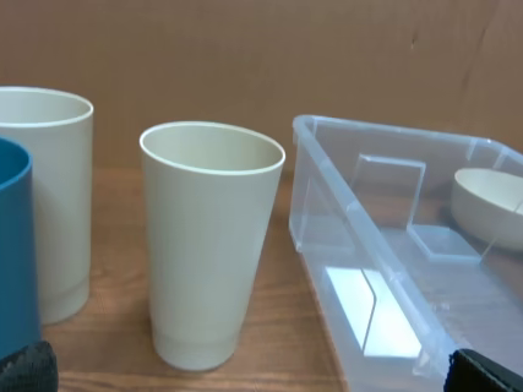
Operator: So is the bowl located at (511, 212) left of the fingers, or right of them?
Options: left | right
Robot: right
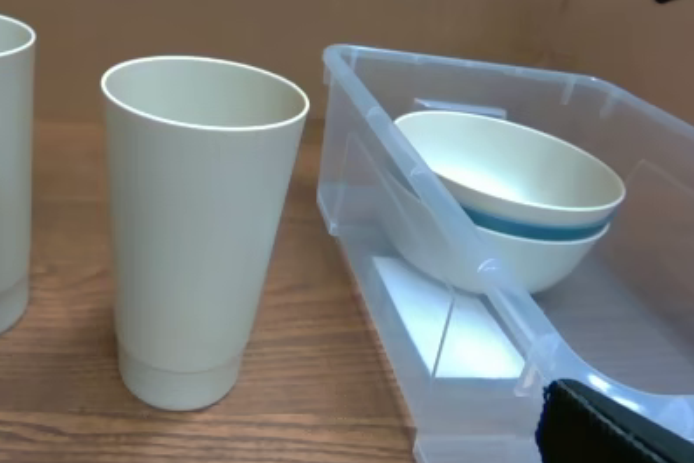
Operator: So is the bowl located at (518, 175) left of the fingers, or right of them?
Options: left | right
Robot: right
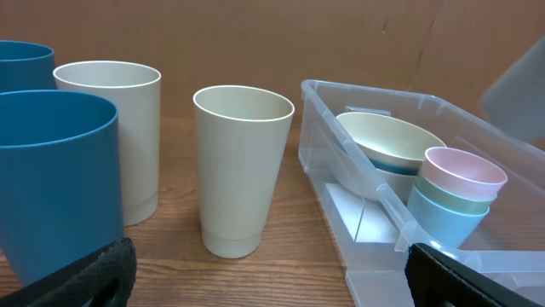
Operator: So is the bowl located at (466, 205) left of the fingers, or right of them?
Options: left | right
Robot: right
